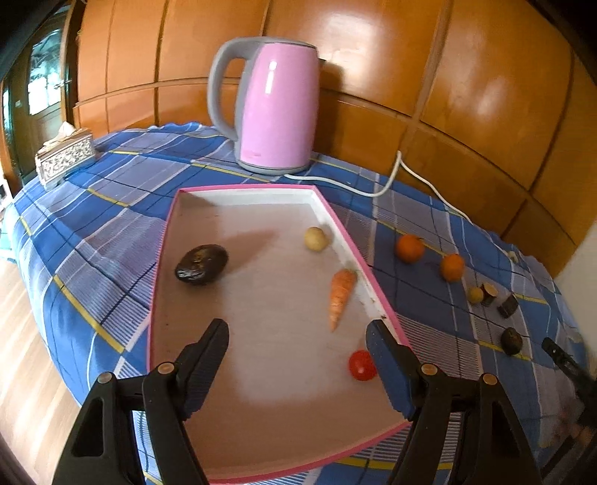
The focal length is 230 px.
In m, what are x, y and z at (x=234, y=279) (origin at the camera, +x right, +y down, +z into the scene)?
(-0.058, 0.018, 0.210)

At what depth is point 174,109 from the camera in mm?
533

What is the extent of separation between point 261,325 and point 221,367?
49 millimetres

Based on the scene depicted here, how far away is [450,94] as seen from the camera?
1.016 feet

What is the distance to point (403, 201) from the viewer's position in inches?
16.36

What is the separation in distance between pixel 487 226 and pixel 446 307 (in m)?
0.425

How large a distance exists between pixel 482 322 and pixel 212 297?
344 mm

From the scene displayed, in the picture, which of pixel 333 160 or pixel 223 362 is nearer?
pixel 223 362

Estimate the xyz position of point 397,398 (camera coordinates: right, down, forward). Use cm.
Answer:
(3.7, 5.1, 6.7)

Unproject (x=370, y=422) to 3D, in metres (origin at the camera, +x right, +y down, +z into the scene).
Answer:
(0.057, 0.124, 0.136)

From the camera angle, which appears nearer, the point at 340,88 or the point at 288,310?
the point at 288,310

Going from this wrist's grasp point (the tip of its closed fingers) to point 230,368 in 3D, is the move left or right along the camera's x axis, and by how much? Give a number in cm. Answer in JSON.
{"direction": "left", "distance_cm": 4.9}

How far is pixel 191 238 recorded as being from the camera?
23.7cm

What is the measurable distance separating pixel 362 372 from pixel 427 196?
1.468ft

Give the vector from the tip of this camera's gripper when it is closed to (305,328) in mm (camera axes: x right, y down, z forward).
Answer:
(8, 23, 57)

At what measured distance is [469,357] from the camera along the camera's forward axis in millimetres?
192

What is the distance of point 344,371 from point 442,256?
0.269 m

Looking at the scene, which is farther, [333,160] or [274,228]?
[333,160]

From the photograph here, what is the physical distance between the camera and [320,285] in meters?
0.223

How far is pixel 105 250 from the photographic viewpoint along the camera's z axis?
0.202 metres

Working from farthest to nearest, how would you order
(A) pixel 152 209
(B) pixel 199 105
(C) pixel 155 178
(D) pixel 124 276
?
(B) pixel 199 105
(C) pixel 155 178
(A) pixel 152 209
(D) pixel 124 276

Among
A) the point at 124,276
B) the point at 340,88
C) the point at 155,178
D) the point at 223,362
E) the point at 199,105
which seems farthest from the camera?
the point at 199,105

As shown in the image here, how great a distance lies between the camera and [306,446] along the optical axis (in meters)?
0.120

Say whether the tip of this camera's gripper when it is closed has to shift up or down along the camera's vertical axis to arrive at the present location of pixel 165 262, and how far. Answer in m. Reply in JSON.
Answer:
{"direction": "up", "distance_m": 0.032}

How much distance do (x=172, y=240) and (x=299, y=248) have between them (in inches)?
5.49

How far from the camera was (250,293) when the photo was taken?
20.2 centimetres

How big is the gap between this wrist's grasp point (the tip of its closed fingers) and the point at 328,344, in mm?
67
